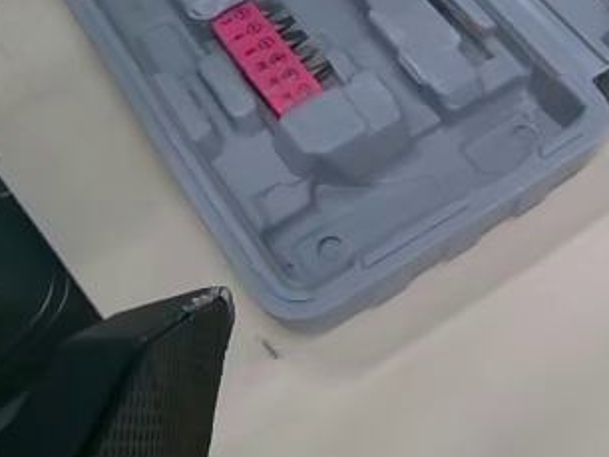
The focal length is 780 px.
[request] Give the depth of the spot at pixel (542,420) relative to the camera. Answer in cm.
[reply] The spot at pixel (542,420) sits about 20.6cm away.
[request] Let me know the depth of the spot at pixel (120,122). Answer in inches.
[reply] Somewhere near 10.9in.
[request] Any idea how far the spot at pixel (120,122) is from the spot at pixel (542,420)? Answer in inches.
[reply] I get 6.7in.
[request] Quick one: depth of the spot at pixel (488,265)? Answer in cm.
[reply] Somewhere near 23.0cm.
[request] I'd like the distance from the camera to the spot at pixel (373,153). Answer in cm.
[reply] About 24.2cm.
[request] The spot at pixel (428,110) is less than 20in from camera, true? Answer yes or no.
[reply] Yes
